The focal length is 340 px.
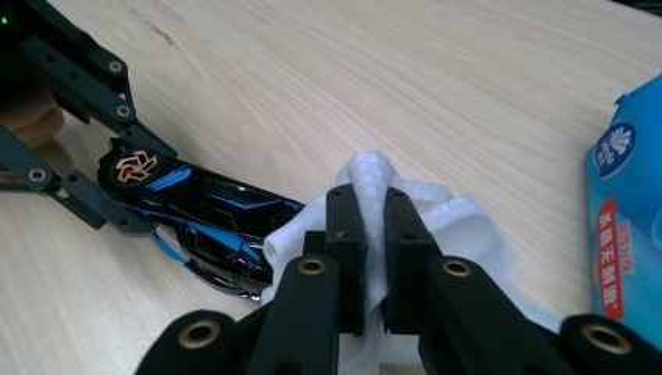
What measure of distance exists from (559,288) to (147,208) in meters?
0.197

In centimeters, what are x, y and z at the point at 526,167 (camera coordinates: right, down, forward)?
(12.4, -1.2, 21.4)

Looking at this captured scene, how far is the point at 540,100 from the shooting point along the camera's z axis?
24.8cm

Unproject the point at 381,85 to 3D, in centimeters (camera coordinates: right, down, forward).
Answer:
(4.0, -7.9, 26.2)

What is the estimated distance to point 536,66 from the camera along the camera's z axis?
27.1 cm

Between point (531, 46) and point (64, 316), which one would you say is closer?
point (64, 316)

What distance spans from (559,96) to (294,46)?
21.5 cm

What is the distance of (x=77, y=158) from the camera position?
22.9cm

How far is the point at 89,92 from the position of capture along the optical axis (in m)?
0.154

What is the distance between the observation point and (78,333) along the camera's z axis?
16.4cm

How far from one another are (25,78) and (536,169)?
0.287m

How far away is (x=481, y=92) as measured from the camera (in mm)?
254

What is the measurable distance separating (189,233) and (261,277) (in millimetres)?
32

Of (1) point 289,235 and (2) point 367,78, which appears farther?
(2) point 367,78

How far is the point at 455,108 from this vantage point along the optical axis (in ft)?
0.807

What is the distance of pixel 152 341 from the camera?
0.531 feet

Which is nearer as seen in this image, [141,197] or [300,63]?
[141,197]
